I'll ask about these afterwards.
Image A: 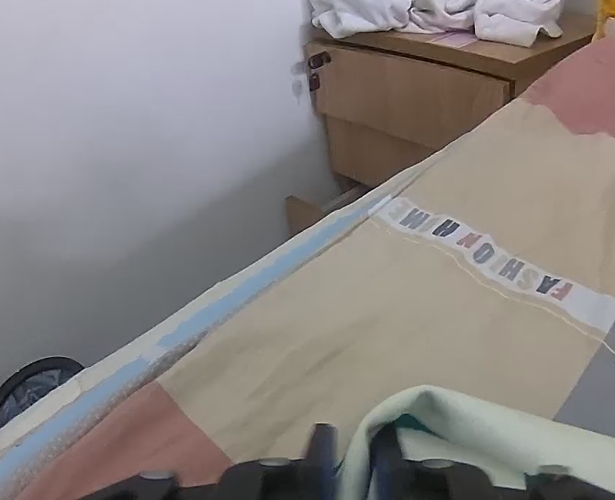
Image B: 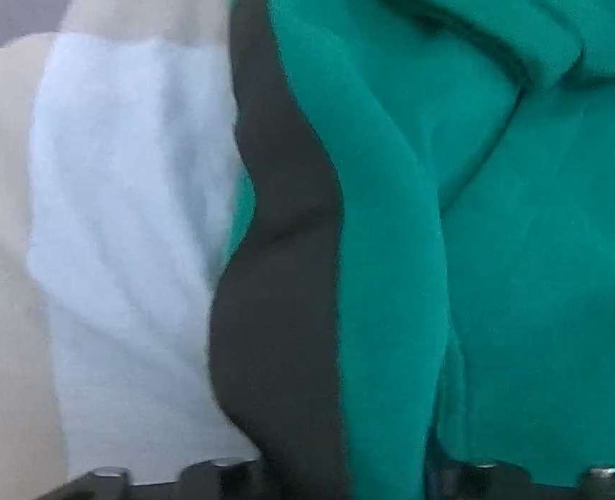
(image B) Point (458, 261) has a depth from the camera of 7 inches.
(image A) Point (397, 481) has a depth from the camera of 4 inches.
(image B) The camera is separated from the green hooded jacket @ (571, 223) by 7 inches.
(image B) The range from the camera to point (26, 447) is 6 inches.
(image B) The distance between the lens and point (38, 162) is 8 inches.
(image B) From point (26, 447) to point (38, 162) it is 4 inches.
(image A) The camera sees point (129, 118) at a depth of 31 inches.
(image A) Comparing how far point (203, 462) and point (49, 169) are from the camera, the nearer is point (203, 462).
